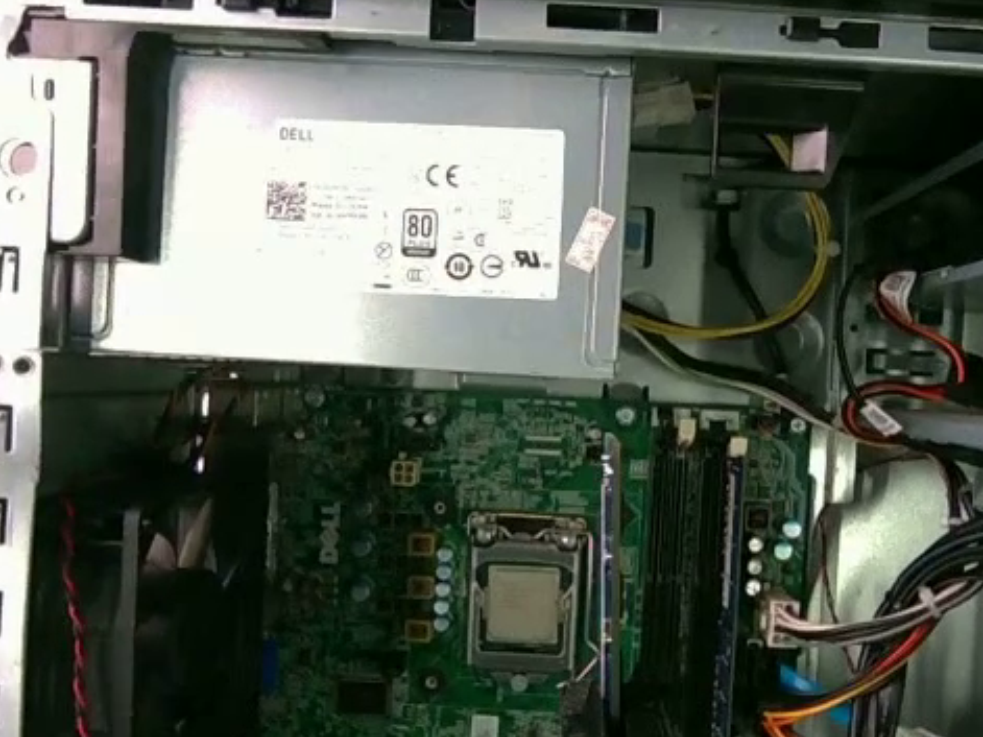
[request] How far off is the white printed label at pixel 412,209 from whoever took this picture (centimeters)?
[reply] 20.7 cm
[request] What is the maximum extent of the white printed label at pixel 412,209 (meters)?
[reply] 0.075 m
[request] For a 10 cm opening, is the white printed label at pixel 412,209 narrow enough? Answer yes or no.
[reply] yes
